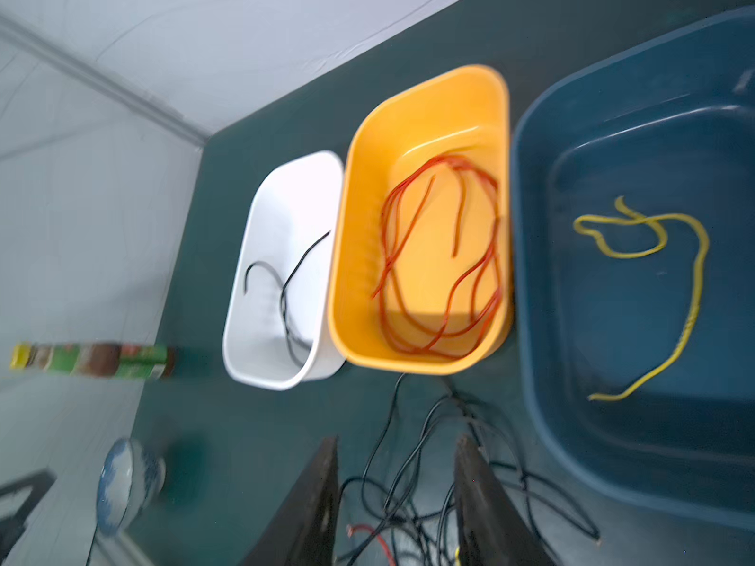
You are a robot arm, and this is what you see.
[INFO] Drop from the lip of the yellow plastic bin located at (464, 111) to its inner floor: 0.063 m
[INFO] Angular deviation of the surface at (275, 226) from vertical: 10°
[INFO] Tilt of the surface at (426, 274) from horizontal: 2°
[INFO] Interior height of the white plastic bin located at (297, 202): 0.063 m
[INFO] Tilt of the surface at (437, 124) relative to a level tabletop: 80°
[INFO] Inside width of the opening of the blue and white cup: 0.109 m
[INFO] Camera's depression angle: 50°
